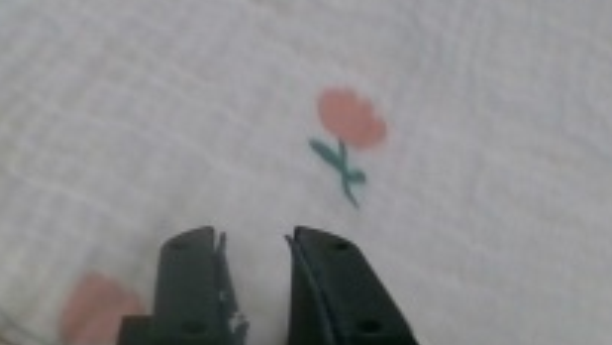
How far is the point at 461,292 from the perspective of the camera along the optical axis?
0.456 feet

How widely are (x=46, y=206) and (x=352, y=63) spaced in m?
0.084

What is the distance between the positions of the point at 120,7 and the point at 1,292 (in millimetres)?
77

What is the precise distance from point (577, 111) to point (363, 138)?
62mm

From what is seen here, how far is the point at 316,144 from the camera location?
14.9cm

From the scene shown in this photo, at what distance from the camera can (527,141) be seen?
170mm

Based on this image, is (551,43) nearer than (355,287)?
No

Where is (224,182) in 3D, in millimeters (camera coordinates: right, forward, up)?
(-17, 136, -2)

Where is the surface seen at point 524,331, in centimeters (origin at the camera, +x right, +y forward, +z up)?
(4.4, 13.8, -3.3)

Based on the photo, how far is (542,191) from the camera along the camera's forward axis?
0.162 metres

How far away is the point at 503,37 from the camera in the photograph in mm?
189

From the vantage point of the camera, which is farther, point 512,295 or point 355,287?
point 512,295

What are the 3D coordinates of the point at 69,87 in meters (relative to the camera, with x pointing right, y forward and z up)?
(-0.051, 0.137, 0.019)

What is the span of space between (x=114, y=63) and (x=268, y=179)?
0.145ft

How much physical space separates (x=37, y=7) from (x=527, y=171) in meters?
0.122

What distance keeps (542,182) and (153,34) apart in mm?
98

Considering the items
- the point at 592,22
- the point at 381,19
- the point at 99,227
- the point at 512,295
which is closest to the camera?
the point at 99,227

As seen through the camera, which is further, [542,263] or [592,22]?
[592,22]

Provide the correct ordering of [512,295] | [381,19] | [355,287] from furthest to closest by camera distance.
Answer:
[381,19] → [512,295] → [355,287]

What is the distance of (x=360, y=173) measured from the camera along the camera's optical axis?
14.8cm

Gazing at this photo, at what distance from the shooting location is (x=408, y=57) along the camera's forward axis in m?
0.174

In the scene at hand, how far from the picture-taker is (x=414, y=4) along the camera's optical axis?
0.187 metres

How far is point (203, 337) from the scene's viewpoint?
2.87 inches
